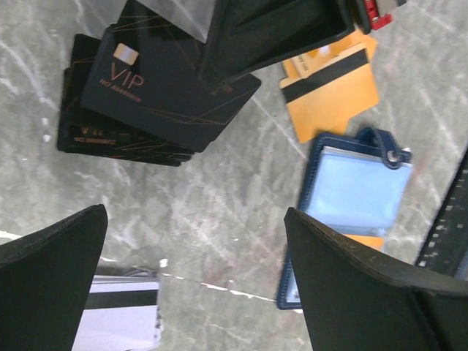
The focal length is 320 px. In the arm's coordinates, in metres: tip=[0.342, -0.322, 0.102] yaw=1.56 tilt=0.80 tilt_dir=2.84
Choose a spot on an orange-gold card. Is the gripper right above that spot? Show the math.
Orange-gold card: at (327, 96)
Spot straight below the gripper: (165, 186)
Offset right in the image ≈ 0.133 m
Offset up in the image ≈ 0.070 m
Image right, in the arm's axes = (cos(yaw), sin(yaw)) = (cos(1.56), sin(1.56)) = (0.011, 1.000)
Image up, in the arm's axes = (-sin(yaw), cos(yaw)) = (-1.000, 0.011)
Move = offset right × image right + offset up × image up = 0.133 × (0.011, 1.000) + 0.070 × (-1.000, 0.011) = (-0.069, 0.134) m
New position = tip + move = (0.342, -0.322) + (-0.069, 0.134) = (0.273, -0.188) m
Distance to move = √((-0.069)² + 0.134²) = 0.151 m
Lined up (within 0.02 m)? 0.151 ≥ 0.02, so no
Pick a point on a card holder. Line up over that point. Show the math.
Card holder: at (357, 172)
Spot straight below the gripper: (165, 186)
Offset right in the image ≈ 0.161 m
Offset up in the image ≈ 0.009 m
Image right, in the arm's axes = (cos(yaw), sin(yaw)) = (cos(1.56), sin(1.56)) = (0.011, 1.000)
Image up, in the arm's axes = (-sin(yaw), cos(yaw)) = (-1.000, 0.011)
Move = offset right × image right + offset up × image up = 0.161 × (0.011, 1.000) + 0.009 × (-1.000, 0.011) = (-0.007, 0.161) m
New position = tip + move = (0.342, -0.322) + (-0.007, 0.161) = (0.335, -0.161) m
Distance to move = √((-0.007)² + 0.161²) = 0.161 m
Lined up before moving (within 0.02 m)? 0.161 ≥ 0.02, so no
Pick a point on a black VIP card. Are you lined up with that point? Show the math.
Black VIP card: at (145, 89)
Spot straight below the gripper: (165, 186)
Offset right in the image ≈ -0.018 m
Offset up in the image ≈ 0.063 m
Image right, in the arm's axes = (cos(yaw), sin(yaw)) = (cos(1.56), sin(1.56)) = (0.011, 1.000)
Image up, in the arm's axes = (-sin(yaw), cos(yaw)) = (-1.000, 0.011)
Move = offset right × image right + offset up × image up = -0.018 × (0.011, 1.000) + 0.063 × (-1.000, 0.011) = (-0.063, -0.017) m
New position = tip + move = (0.342, -0.322) + (-0.063, -0.017) = (0.279, -0.339) m
Distance to move = √((-0.063)² + (-0.017)²) = 0.065 m
Lined up (within 0.02 m)? 0.065 ≥ 0.02, so no
